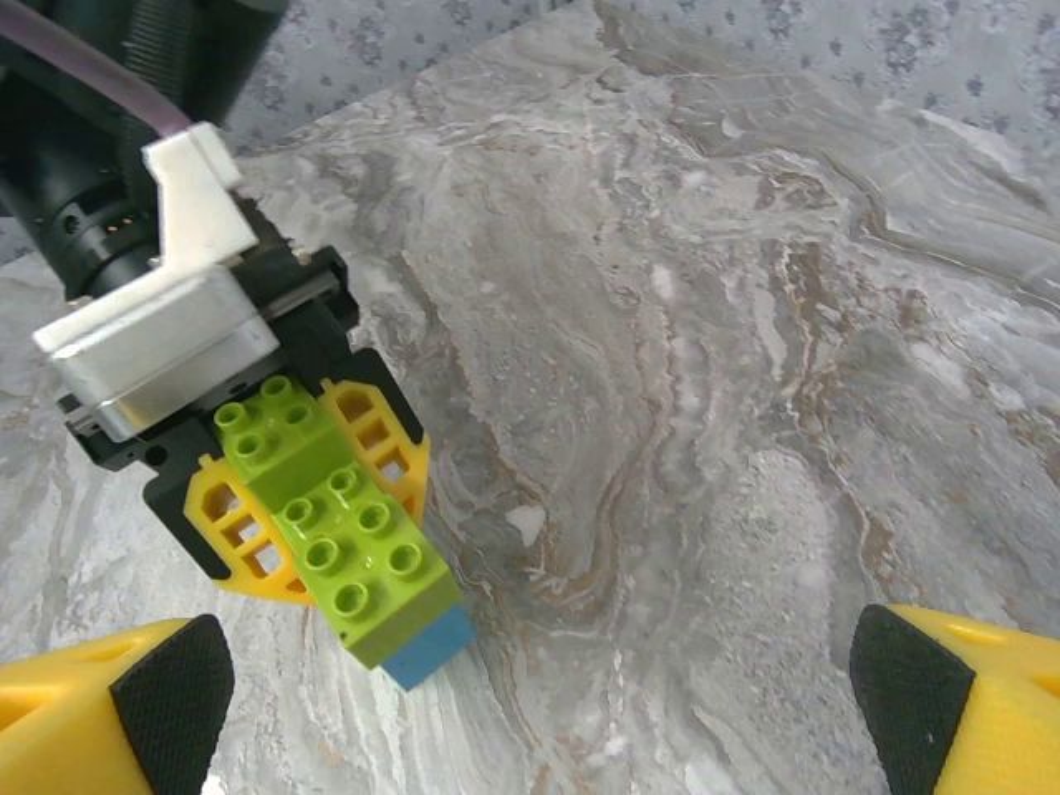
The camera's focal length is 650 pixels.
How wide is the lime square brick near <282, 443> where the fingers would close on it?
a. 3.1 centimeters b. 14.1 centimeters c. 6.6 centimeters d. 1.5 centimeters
a

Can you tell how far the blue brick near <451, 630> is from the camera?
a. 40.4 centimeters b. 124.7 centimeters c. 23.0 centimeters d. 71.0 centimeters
c

